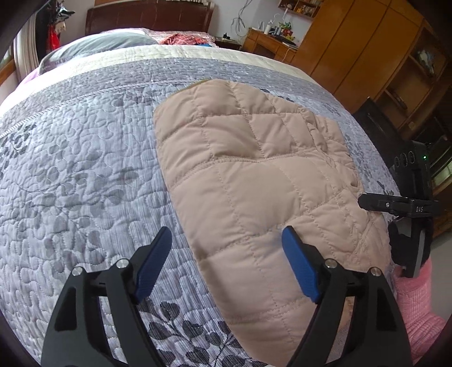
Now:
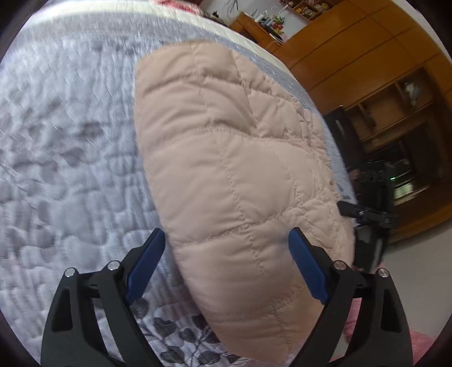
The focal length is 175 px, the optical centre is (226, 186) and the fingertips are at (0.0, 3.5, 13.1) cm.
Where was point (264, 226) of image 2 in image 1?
[265, 237]
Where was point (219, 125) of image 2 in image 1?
[220, 157]
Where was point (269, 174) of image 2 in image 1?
[268, 191]
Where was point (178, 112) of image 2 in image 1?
[187, 153]
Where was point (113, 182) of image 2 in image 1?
[149, 213]
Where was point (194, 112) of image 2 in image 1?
[199, 150]
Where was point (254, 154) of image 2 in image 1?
[254, 175]
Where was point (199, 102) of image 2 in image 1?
[202, 140]
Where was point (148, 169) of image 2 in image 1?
[173, 201]
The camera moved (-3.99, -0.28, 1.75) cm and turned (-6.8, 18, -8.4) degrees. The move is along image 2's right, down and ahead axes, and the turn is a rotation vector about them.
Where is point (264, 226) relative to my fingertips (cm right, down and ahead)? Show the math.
Match in image 1: (265, 237)
Lens distortion: small
With the camera's turn undone = (265, 237) rotated by (6.8, -18, 8.4) degrees = (203, 215)
Parallax in x = 203 − 264 = -61 px
Pixels from centre = 203 − 226 = -23 px
Depth = (focal length × move right − pixels from centre × move ahead) ÷ parallax = (175 × (-3.99) − (-23) × 1.75) ÷ (-61) = (-698.25 − (-40.25)) ÷ (-61) = -658 ÷ (-61) = 10.8 cm
Right of the camera = (x − centre x) × depth ÷ focal length = (264 − 226) × 10.8 ÷ 175 = 2.3 cm
Down from the camera = (y − centre y) × depth ÷ focal length = (226 − 186) × 10.8 ÷ 175 = 2.5 cm
From the fingertips = (right, down, depth) − fingertips = (2.3, 2.5, 10.8) − (0.0, 3.5, 13.1) = (2.3, -1.0, -2.3) cm
Between the fingers? maybe
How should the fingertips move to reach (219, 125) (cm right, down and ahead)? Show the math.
Match in image 1: (220, 157)
Lens distortion: small
With the camera's turn undone = (220, 157) rotated by (6.8, -18, 8.4) degrees = (168, 128)
Parallax in x = 168 − 219 = -51 px
Pixels from centre = 168 − 226 = -58 px
Depth = (focal length × move right − pixels from centre × move ahead) ÷ parallax = (175 × (-3.99) − (-58) × 1.75) ÷ (-51) = (-698.25 − (-101.5)) ÷ (-51) = -596.75 ÷ (-51) = 11.7 cm
Right of the camera = (x − centre x) × depth ÷ focal length = (219 − 226) × 11.7 ÷ 175 = -0.5 cm
Down from the camera = (y − centre y) × depth ÷ focal length = (125 − 186) × 11.7 ÷ 175 = -4.1 cm
From the fingertips = (right, down, depth) − fingertips = (-0.5, -4.1, 11.7) − (0.0, 3.5, 13.1) = (-0.5, -7.6, -1.4) cm
Between the fingers? no
